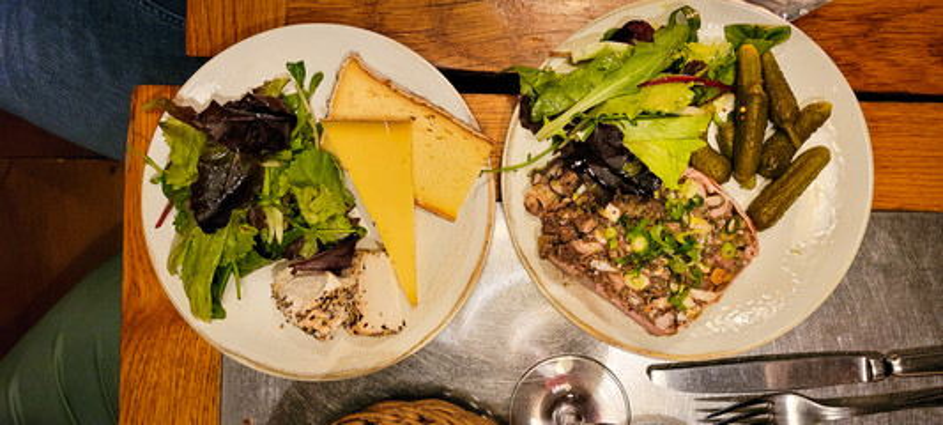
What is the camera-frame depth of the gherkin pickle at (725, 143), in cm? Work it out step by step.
Edges: (728, 120), (726, 157)
Physical size parallel to the image plane ≈ 2.3 cm
Size in pixels = √((728 − 726)² + (157 − 120)²) = 37 px
Focal length ≈ 690 px
Depth = focal length × physical size / size in pixels = 690 × 2.3 / 37 = 42.9 cm
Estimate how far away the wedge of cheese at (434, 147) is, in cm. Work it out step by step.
Edges: (331, 92), (475, 183)
Physical size parallel to the image plane ≈ 10.4 cm
Size in pixels = √((475 − 331)² + (183 − 92)²) = 170 px
Depth = focal length × physical size / size in pixels = 690 × 10.4 / 170 = 42.2 cm
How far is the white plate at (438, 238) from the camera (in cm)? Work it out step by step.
Edges: (138, 204), (495, 204)
Physical size parallel to the image plane ≈ 21.9 cm
Size in pixels = 495 − 138 = 357 px
Depth = focal length × physical size / size in pixels = 690 × 21.9 / 357 = 42.3 cm
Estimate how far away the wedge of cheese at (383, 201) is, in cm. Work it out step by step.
Edges: (405, 121), (411, 305)
Physical size parallel to the image plane ≈ 11.0 cm
Size in pixels = √((411 − 405)² + (305 − 121)²) = 184 px
Depth = focal length × physical size / size in pixels = 690 × 11.0 / 184 = 41.2 cm
